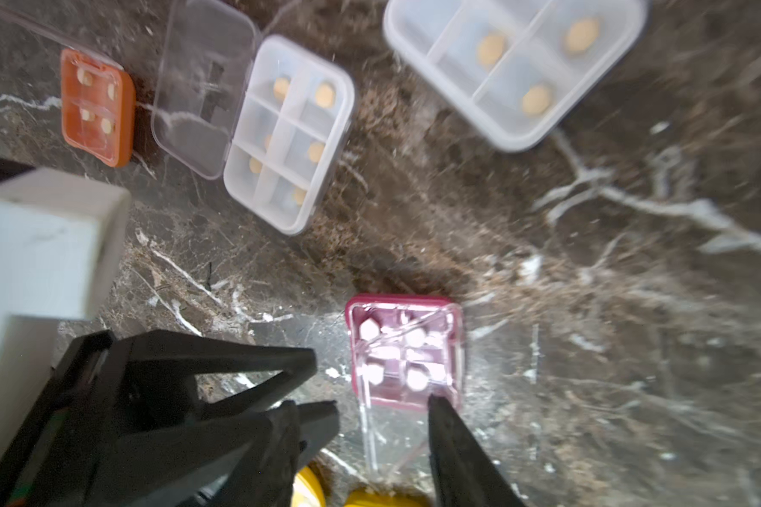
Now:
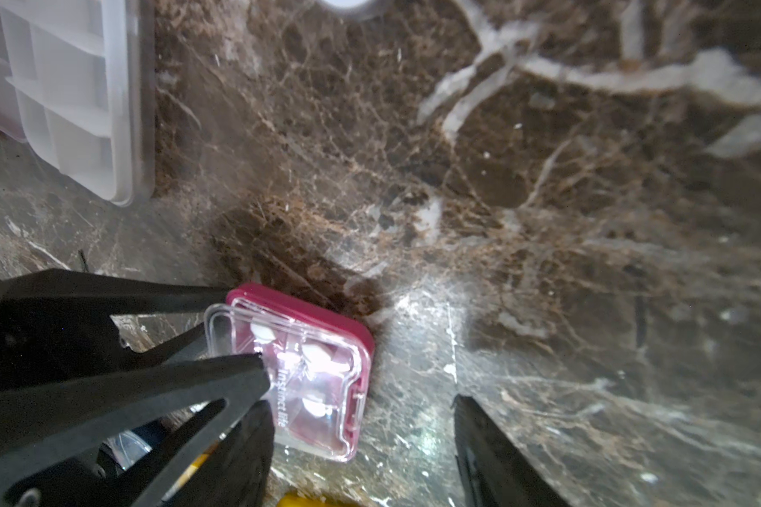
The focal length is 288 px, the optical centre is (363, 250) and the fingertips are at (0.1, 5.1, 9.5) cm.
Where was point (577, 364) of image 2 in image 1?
[622, 371]
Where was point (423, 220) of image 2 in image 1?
[526, 269]
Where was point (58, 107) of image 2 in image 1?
[272, 165]
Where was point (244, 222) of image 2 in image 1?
[383, 256]
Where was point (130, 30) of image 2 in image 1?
[345, 128]
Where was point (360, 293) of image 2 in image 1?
[469, 314]
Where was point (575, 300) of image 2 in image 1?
[623, 328]
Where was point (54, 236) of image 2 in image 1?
[186, 249]
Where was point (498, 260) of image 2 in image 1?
[575, 298]
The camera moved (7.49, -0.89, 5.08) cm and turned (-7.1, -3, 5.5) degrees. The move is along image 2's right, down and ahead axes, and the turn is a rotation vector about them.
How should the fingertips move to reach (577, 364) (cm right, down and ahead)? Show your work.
Match in image 1: (622, 371)
Lens distortion: small
With the camera's turn undone = (622, 371) rotated by (7.1, 3, -5.5) degrees = (649, 310)
Disparity in x = 649 - 577 = 72 px
Pixels from centre = 649 - 363 = 286 px
Depth = (focal length * move right - pixels from centre * move ahead) / disparity = (288 * 7.49 - 286 * 5.08) / 72 = (2157.12 - 1452.88) / 72 = 704.24 / 72 = 9.8 cm
Right of the camera: about 7.3 cm
Down from the camera: about 3.7 cm
Offset = (right, down, depth) - fingertips = (7.3, 3.7, 9.8) - (0.1, 5.1, 9.5) = (7.2, -1.4, 0.3) cm
Is that point where the fingertips would close? no
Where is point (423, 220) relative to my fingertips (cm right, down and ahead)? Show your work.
Match in image 1: (526, 269)
Lens distortion: small
With the camera's turn undone = (526, 269) rotated by (7.1, 3, -5.5) degrees = (546, 216)
Disparity in x = 546 - 423 = 123 px
Pixels from centre = 546 - 363 = 183 px
Depth = (focal length * move right - pixels from centre * move ahead) / disparity = (288 * 7.49 - 183 * 5.08) / 123 = (2157.12 - 929.64) / 123 = 1227.48 / 123 = 10.0 cm
Right of the camera = (x - centre x) * depth / focal length = (423 - 363) * 10.0 / 288 = 2.1 cm
Down from the camera = (y - centre y) * depth / focal length = (220 - 250) * 10.0 / 288 = -1.0 cm
Offset = (right, down, depth) - fingertips = (2.1, -1.0, 10.0) - (0.1, 5.1, 9.5) = (2.0, -6.1, 0.5) cm
Is that point where the fingertips would close? no
